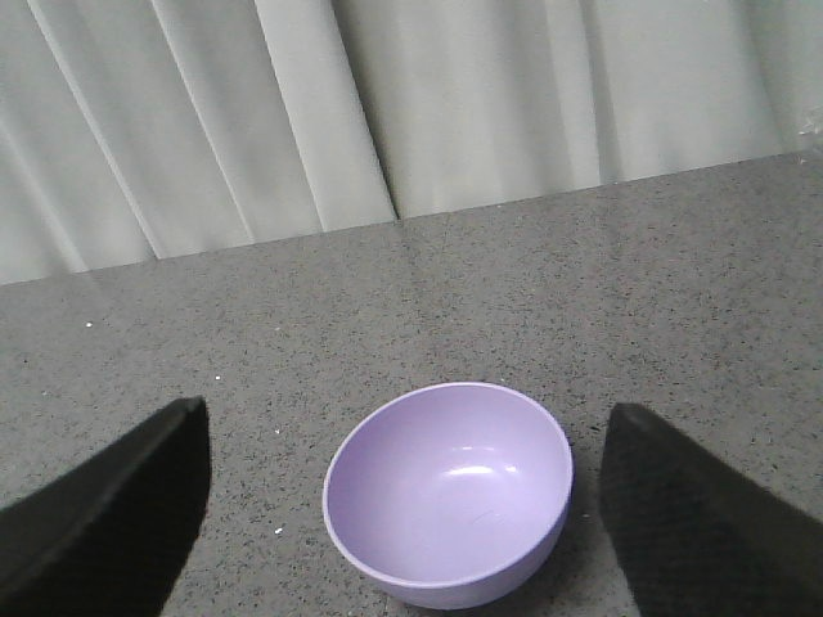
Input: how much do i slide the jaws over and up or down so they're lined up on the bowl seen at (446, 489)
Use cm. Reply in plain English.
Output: Shift 2.4cm right and 17.5cm down.
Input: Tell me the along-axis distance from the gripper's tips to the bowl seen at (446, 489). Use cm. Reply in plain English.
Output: About 20.9cm, forward only.
